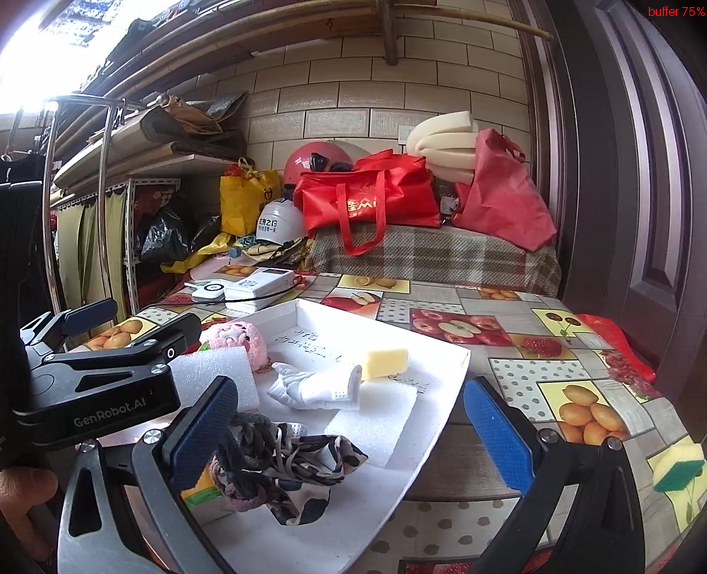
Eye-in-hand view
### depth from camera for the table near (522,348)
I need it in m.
About 0.343 m

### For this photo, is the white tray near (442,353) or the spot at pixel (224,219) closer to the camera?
The white tray near (442,353)

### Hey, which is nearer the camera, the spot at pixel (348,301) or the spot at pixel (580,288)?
The spot at pixel (348,301)

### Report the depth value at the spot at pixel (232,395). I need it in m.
About 0.100 m

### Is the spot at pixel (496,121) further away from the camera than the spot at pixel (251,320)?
Yes

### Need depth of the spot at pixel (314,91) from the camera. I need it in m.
About 0.924 m

